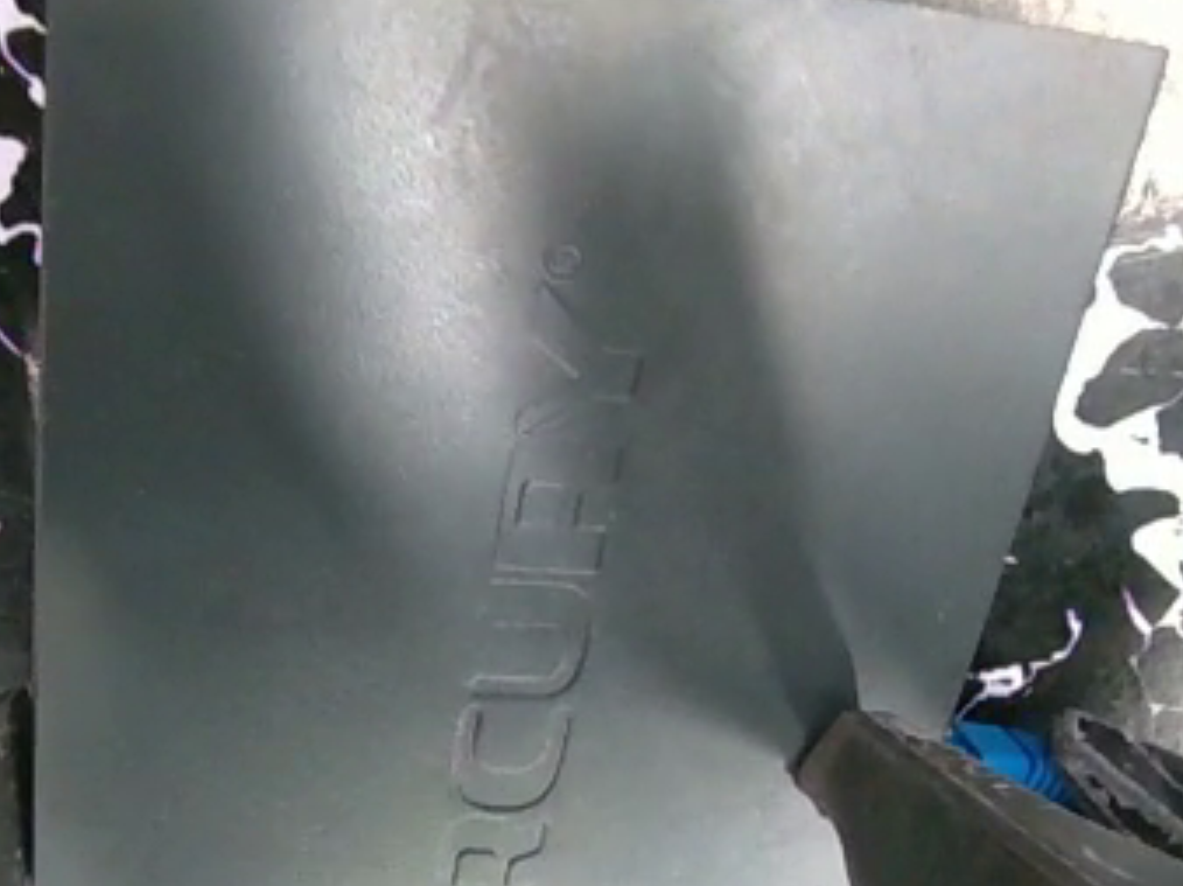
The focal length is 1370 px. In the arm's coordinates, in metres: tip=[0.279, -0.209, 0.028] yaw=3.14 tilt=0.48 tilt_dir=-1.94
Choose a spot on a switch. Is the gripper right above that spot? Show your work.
Switch: pixel (463, 590)
Spot straight below the gripper: (449, 739)
Gap right in the image: about 0.001 m
Gap up in the image: about 0.021 m
Image right, in the arm's axes = (cos(yaw), sin(yaw)) = (cos(3.14), sin(3.14)) = (-1.000, 0.002)
Image up, in the arm's axes = (-sin(yaw), cos(yaw)) = (-0.002, -1.000)
Move = gap right * image right + gap up * image up = 0.001 * (-1.000, 0.002) + 0.021 * (-0.002, -1.000) = (-0.001, -0.021) m
New position = tip + move = (0.279, -0.209) + (-0.001, -0.021) = (0.278, -0.230) m
Length of the move = sqrt((-0.001)^2 + (-0.021)^2) = 0.021 m
Lined up (within 0.02 m)? 0.021 >= 0.02, so no
